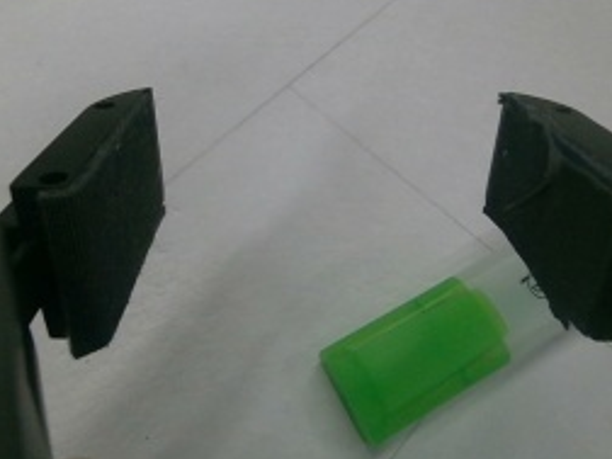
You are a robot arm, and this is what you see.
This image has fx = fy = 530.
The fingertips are 4.8 cm off the tabletop.
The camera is 14.1 cm above the tabletop.
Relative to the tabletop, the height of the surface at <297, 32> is 0.0 cm.
